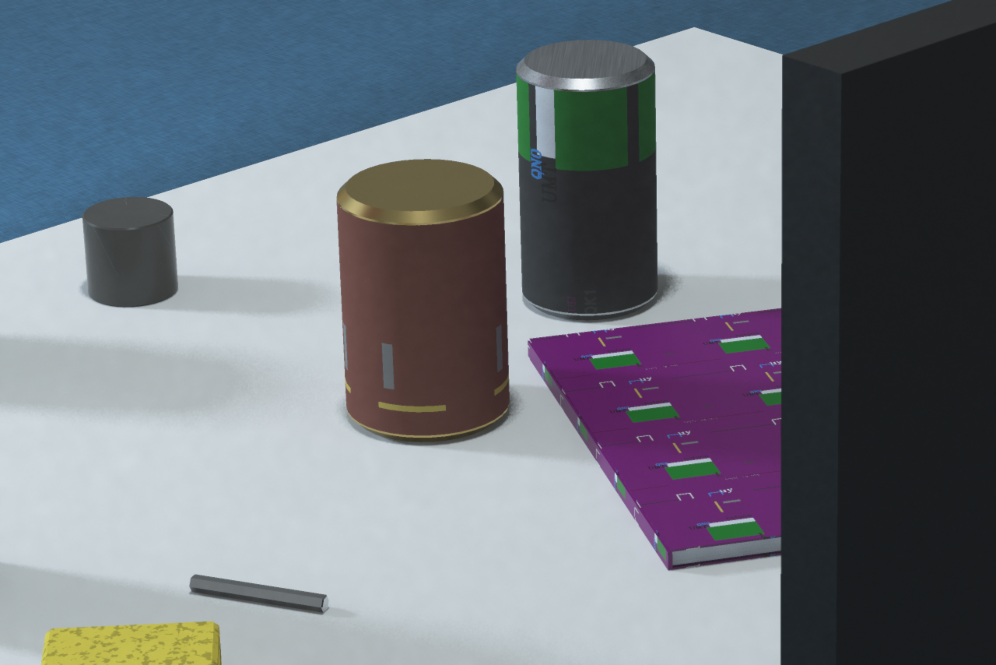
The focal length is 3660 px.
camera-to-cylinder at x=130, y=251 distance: 1.8 m
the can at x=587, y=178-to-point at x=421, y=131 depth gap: 0.3 m
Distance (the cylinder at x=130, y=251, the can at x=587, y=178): 0.2 m
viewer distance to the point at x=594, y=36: 4.1 m
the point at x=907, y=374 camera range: 0.9 m
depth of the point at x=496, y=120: 2.0 m
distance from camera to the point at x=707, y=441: 1.6 m
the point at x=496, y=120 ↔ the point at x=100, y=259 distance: 0.3 m
